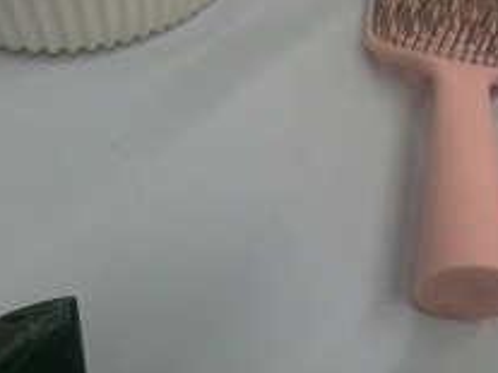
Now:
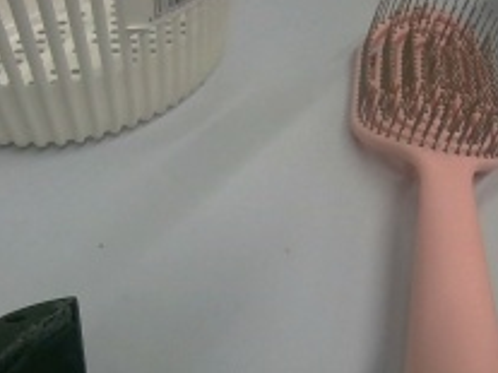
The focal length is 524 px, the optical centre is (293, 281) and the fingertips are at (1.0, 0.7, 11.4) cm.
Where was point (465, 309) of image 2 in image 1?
[481, 199]
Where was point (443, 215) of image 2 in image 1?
[460, 117]
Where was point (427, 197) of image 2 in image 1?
[442, 104]
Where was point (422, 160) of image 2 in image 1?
[438, 68]
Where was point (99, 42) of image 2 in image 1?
out of view
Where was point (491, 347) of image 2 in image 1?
out of view
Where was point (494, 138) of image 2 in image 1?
out of view
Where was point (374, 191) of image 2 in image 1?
[388, 106]
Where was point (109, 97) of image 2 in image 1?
[122, 4]
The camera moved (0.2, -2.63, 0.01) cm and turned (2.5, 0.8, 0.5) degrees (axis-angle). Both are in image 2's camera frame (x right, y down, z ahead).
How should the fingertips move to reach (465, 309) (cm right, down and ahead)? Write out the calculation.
Match in image 1: (481, 199)
Lens distortion: small
With the camera's turn undone = (481, 199) rotated by (-2.5, -0.8, -0.5) degrees = (471, 221)
Shift in y = 221 − 309 = -88 px
Pixels from centre = 221 − 281 = -60 px
Depth = (focal length × move down − pixels from centre × move ahead) ÷ shift = (524 × (-2.63) − (-60) × 0.01) ÷ (-88) = (-1378.12 − (-0.6)) ÷ (-88) = -1377.52 ÷ (-88) = 15.7 cm
Right of the camera = (x − centre x) × depth ÷ focal length = (465 − 293) × 15.7 ÷ 524 = 5.2 cm
Down from the camera = (y − centre y) × depth ÷ focal length = (309 − 281) × 15.7 ÷ 524 = 0.8 cm
From the fingertips = (right, down, depth) − fingertips = (5.2, 0.8, 15.7) − (1.0, 0.7, 11.4) = (4.2, 0.1, 4.3) cm
Between the fingers? no
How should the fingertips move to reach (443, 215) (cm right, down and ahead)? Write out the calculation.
Match in image 1: (460, 117)
Lens distortion: small
With the camera's turn undone = (460, 117) rotated by (-2.5, -0.8, -0.5) degrees = (449, 141)
Shift in y = 141 − 215 = -74 px
Pixels from centre = 141 − 281 = -140 px
Depth = (focal length × move down − pixels from centre × move ahead) ÷ shift = (524 × (-2.63) − (-140) × 0.01) ÷ (-74) = (-1378.12 − (-1.4)) ÷ (-74) = -1376.72 ÷ (-74) = 18.6 cm
Right of the camera = (x − centre x) × depth ÷ focal length = (443 − 293) × 18.6 ÷ 524 = 5.3 cm
Down from the camera = (y − centre y) × depth ÷ focal length = (215 − 281) × 18.6 ÷ 524 = -2.3 cm
From the fingertips = (right, down, depth) − fingertips = (5.3, -2.3, 18.6) − (1.0, 0.7, 11.4) = (4.3, -3.0, 7.2) cm
Between the fingers? no
